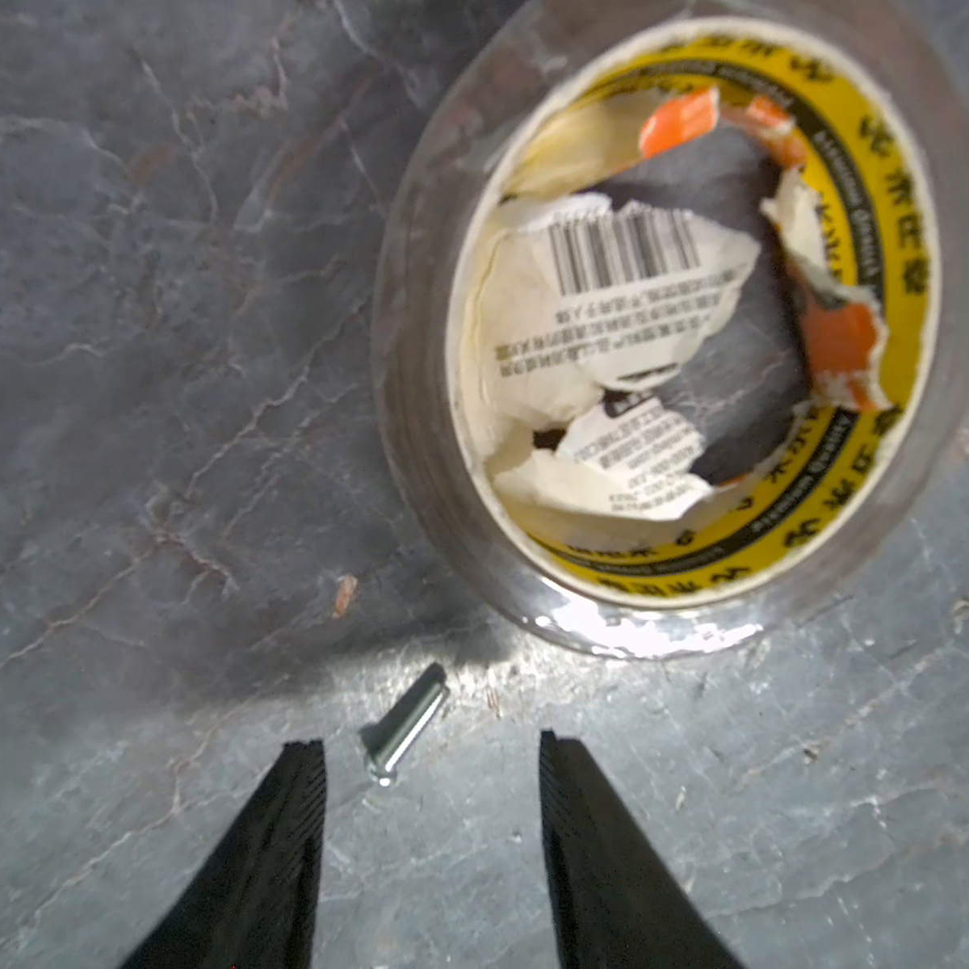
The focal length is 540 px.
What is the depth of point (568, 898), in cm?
8.0
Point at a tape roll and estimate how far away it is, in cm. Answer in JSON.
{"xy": [699, 587], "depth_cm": 9.5}
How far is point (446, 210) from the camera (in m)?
0.074
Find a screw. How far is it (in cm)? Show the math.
Location: (392, 735)
Edges: (368, 769), (435, 663)
Size in pixels = sqrt((435 - 368)^2 + (769 - 663)^2) = 125 px
Real size ≈ 2.6 cm
Depth = focal length * real size / size in pixels = 540 * 2.6 / 125 = 11.2 cm
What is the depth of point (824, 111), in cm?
8.1
